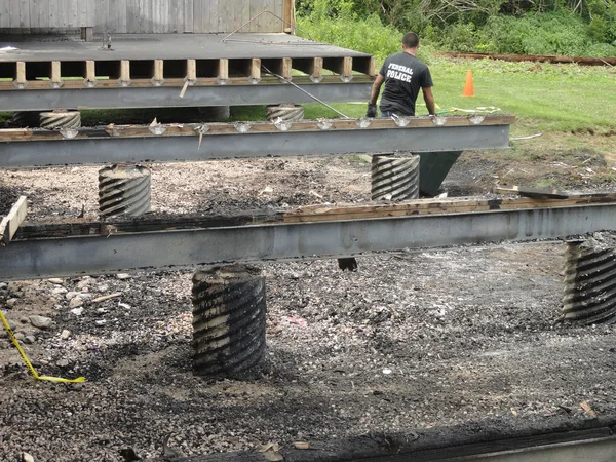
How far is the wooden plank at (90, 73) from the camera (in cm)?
1318.8
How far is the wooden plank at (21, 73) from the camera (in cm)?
1293.0
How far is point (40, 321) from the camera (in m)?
7.957
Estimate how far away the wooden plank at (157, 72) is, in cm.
1360.9
